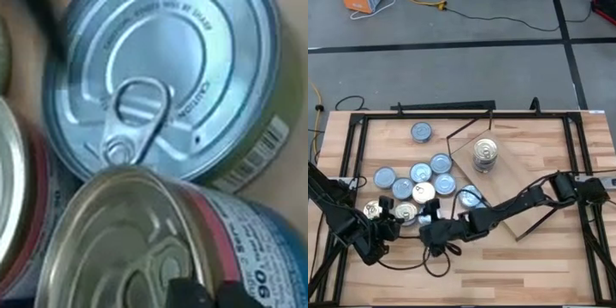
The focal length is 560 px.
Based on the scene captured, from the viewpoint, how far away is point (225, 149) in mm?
163

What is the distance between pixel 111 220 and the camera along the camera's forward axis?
142 mm

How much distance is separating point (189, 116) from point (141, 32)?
0.119 ft

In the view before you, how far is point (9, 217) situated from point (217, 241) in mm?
86

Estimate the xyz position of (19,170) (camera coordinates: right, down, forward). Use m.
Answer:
(-0.045, 0.006, 0.189)

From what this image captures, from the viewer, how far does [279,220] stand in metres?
0.16

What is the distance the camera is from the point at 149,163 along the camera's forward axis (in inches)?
6.86

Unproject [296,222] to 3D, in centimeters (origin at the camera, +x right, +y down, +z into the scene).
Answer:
(4.6, 2.2, 18.0)

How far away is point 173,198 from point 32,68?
14.8cm

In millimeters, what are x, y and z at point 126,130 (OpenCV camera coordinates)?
(-9, -7, 182)

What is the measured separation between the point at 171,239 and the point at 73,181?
0.275ft

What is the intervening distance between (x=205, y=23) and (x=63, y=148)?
0.202ft

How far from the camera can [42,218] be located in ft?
0.62

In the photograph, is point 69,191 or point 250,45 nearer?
point 250,45

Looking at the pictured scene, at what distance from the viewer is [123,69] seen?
0.19 metres

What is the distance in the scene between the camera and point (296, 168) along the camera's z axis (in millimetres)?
185

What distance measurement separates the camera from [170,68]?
18.1 centimetres

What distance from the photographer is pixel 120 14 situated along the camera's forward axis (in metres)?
0.20
